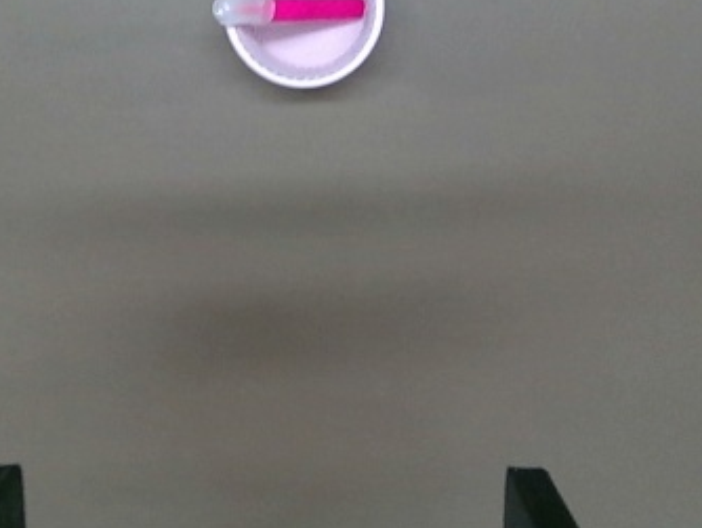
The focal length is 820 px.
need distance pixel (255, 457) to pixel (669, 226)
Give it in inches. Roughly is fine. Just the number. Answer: 14
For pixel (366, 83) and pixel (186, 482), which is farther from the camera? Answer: pixel (186, 482)
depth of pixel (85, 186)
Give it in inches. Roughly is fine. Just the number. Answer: 22
